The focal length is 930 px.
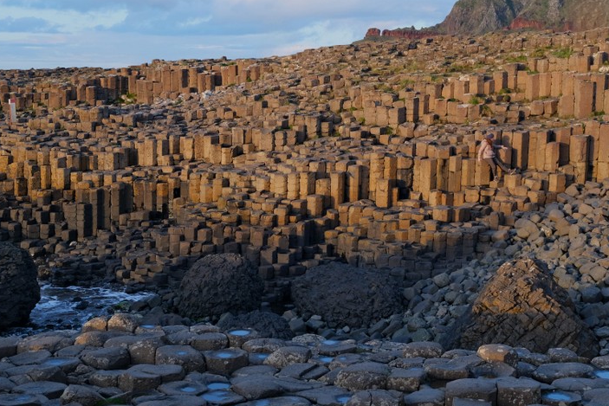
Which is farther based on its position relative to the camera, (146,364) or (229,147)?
(229,147)

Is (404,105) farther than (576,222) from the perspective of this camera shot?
Yes

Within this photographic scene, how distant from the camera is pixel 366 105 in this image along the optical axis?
2322 cm

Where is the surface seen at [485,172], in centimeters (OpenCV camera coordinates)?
(360, -60, 1839)

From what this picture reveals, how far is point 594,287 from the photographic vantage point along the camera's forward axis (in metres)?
12.9

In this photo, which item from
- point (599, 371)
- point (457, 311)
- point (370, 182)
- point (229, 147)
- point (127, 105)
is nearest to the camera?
point (599, 371)

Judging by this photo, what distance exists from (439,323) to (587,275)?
227 cm

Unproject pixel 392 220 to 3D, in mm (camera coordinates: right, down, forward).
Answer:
(1656, 324, 17369)

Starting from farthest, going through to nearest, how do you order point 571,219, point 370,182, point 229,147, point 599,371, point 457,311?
1. point 229,147
2. point 370,182
3. point 571,219
4. point 457,311
5. point 599,371

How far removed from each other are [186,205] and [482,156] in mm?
6591

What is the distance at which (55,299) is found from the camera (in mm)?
17108

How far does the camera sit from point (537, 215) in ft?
53.8

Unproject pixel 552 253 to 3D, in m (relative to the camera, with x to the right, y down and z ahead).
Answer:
(3.91, 0.79, 14.59)

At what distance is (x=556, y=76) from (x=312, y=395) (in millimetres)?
15955

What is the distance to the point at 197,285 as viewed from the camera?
14940 mm

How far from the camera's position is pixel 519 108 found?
832 inches

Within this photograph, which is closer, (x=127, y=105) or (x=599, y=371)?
(x=599, y=371)

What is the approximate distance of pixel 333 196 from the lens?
18773mm

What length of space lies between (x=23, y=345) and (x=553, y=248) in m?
8.81

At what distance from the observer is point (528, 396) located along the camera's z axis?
7559 millimetres

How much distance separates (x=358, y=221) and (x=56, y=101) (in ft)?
70.2

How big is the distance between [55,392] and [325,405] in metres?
2.23

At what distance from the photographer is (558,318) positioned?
11.1 metres
